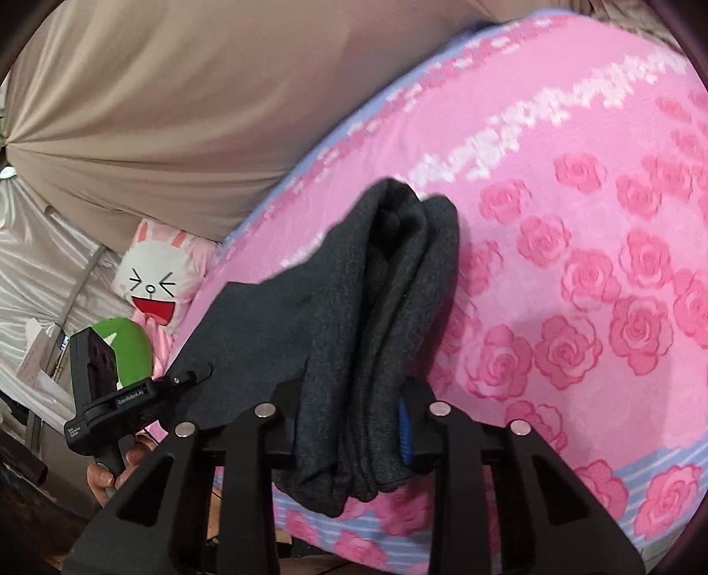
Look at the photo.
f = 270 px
Looking through the camera, point 490,408 is about 0.09 m away.
The depth of point 494,338 is 0.10 m.
Seen from the camera, of point 413,338 and point 207,238 the further one is point 207,238.
Of point 217,92 and point 508,469, the one nearer the lens is point 508,469.
The distance from the camera to point 284,90 is 0.40 m.
